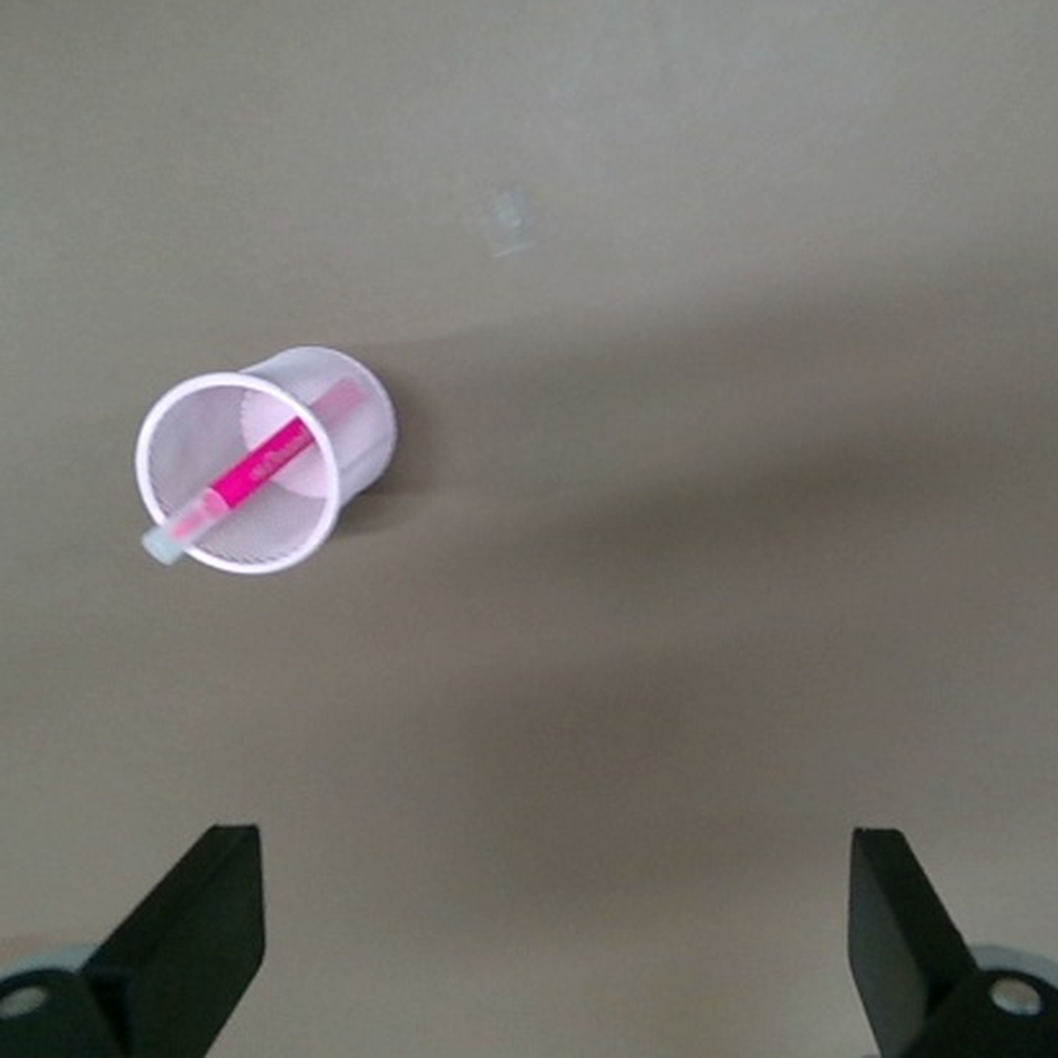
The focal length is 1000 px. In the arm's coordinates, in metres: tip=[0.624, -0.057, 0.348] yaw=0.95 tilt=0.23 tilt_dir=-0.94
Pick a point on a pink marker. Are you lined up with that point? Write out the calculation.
Pink marker: pixel (247, 476)
Going straight down, the gripper lands at: (654, 380)
Error right in the image ≈ -0.181 m
Error up in the image ≈ -0.026 m
Image right, in the arm's axes = (cos(yaw), sin(yaw)) = (cos(0.95), sin(0.95)) = (0.582, 0.813)
Image up, in the arm's axes = (-sin(yaw), cos(yaw)) = (-0.813, 0.582)
Move = error right × image right + error up × image up = -0.181 × (0.582, 0.813) + (-0.026) × (-0.813, 0.582) = (-0.084, -0.162) m
Target = tip + move = (0.624, -0.057) + (-0.084, -0.162) = (0.540, -0.219) m
Distance to move = √((-0.084)² + (-0.162)²) = 0.182 m
Lined up (within 0.02 m)? 0.182 ≥ 0.02, so no
